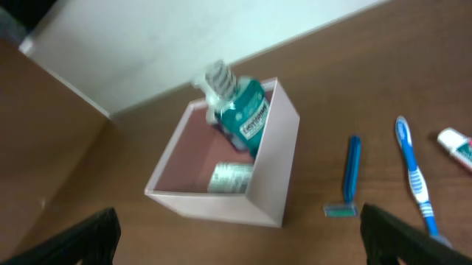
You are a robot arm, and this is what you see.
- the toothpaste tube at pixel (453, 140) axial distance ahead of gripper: 14.8 centimeters.
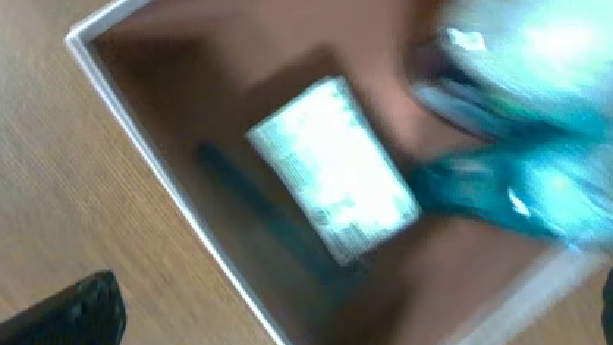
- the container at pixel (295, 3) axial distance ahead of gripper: 22.0 centimeters.
